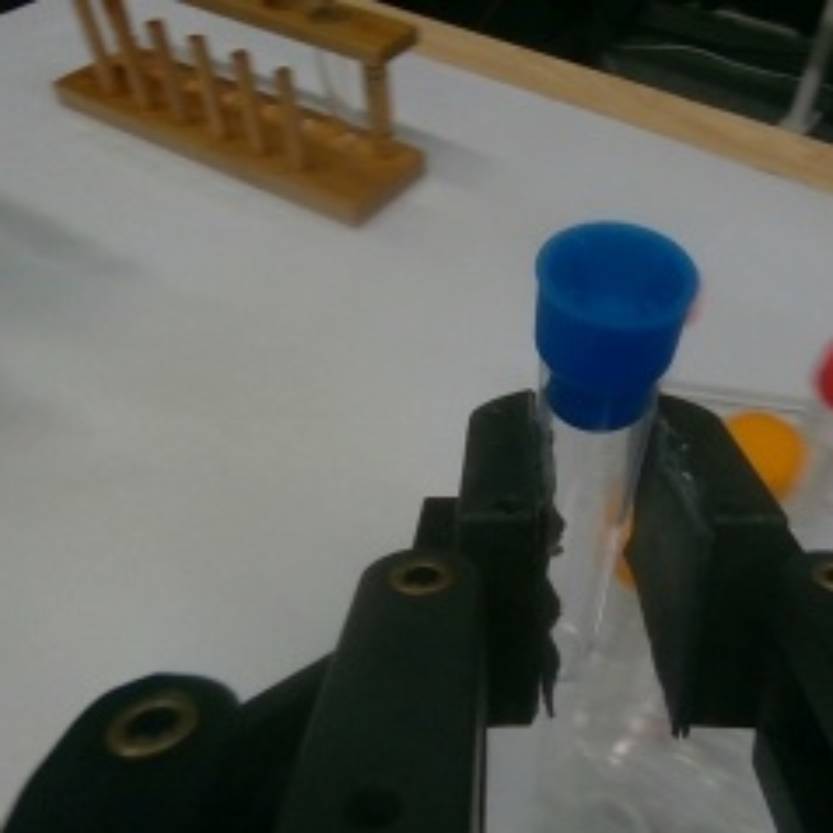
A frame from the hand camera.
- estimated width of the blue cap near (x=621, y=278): 0.012m
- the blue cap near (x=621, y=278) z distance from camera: 0.064m
